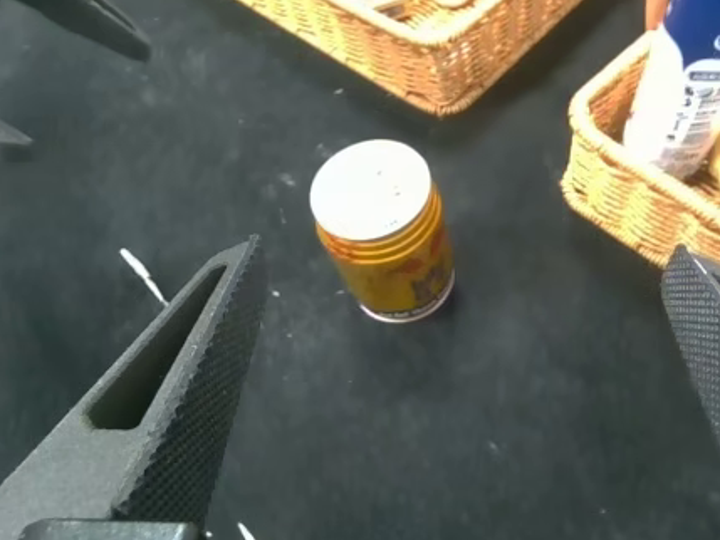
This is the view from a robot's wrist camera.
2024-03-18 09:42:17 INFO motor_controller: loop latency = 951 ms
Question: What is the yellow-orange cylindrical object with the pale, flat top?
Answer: A can

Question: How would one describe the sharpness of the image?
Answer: Somewhat soft and slightly blurry

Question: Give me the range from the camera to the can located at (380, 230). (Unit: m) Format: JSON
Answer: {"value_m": 0.256}

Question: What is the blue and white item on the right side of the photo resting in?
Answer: The blue and white item is resting in a wicker basket.

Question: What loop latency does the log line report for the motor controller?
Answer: The log line reports a loop latency of 951 ms.

